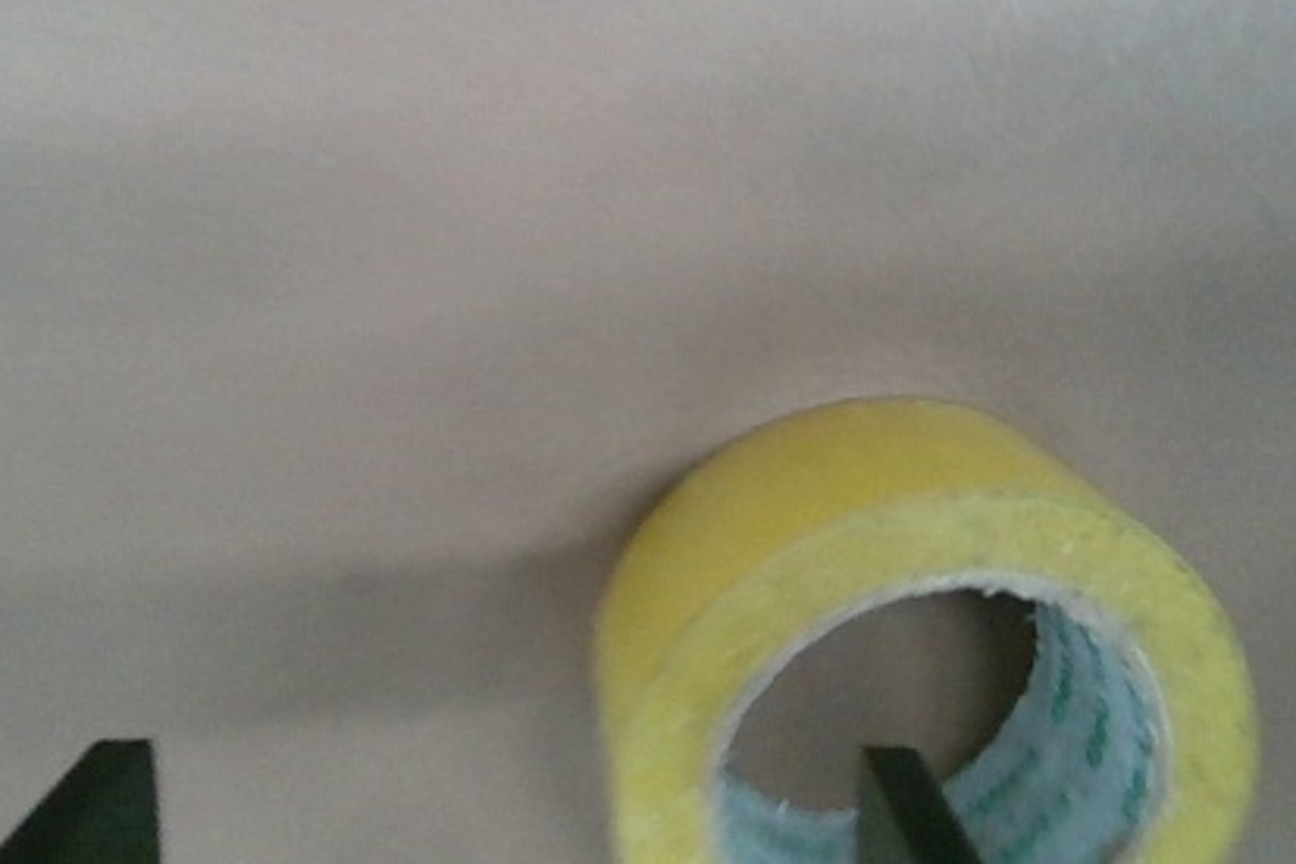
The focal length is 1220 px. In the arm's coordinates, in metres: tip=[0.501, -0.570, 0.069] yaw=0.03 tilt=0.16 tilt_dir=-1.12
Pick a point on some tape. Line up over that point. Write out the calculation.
Tape: at (856, 505)
Where the gripper would land: (504, 595)
Offset right in the picture ≈ 0.054 m
Offset up in the picture ≈ 0.033 m
Picture right, in the arm's axes = (cos(yaw), sin(yaw)) = (cos(0.03), sin(0.03)) = (1.000, 0.030)
Picture up, in the arm's axes = (-sin(yaw), cos(yaw)) = (-0.030, 1.000)
Move = offset right × picture right + offset up × picture up = 0.054 × (1.000, 0.030) + 0.033 × (-0.030, 1.000) = (0.053, 0.035) m
Goal = tip + move = (0.501, -0.570) + (0.053, 0.035) = (0.554, -0.535) m
Distance to move = √(0.053² + 0.035²) = 0.064 m
Lined up already (within 0.02 m)? 0.064 ≥ 0.02, so no
